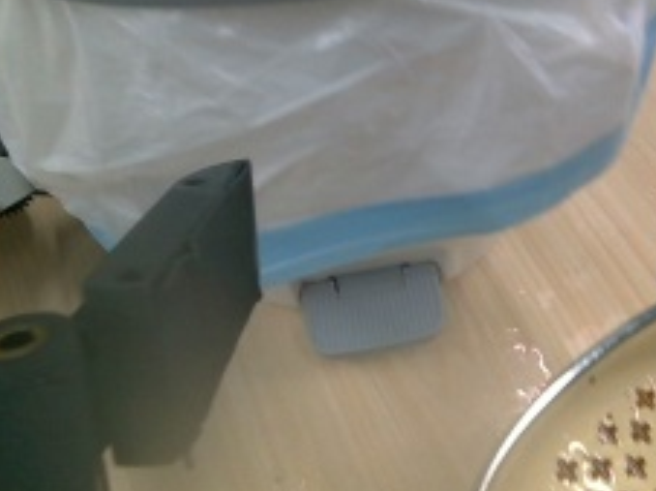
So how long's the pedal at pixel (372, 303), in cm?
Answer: About 6.8 cm, I think.
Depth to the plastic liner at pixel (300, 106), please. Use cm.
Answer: Close to 14.6 cm.
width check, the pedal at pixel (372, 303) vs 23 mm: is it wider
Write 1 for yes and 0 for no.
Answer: 1
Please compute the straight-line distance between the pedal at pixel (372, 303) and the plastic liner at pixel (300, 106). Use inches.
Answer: Approximately 7.3 in.
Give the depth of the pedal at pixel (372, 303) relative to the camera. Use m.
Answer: Somewhere near 0.310 m.
